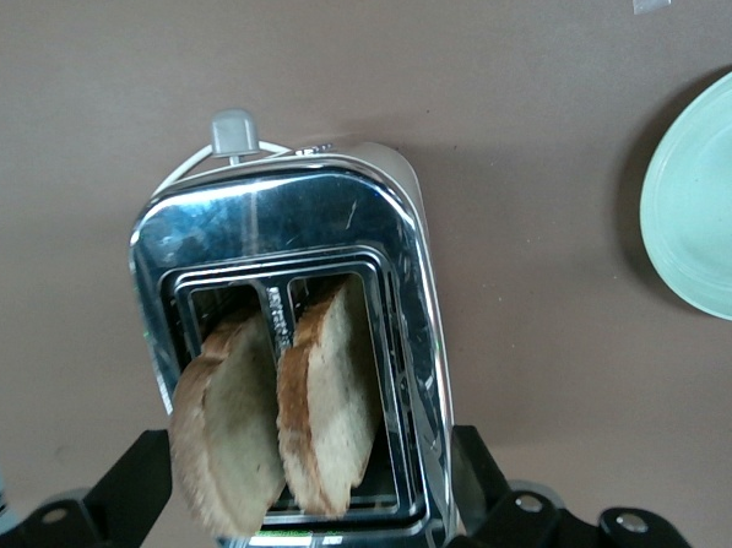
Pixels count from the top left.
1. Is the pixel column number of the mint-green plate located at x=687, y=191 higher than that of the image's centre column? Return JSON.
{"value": "yes"}
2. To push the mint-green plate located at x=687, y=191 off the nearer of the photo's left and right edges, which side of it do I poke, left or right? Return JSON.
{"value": "left"}
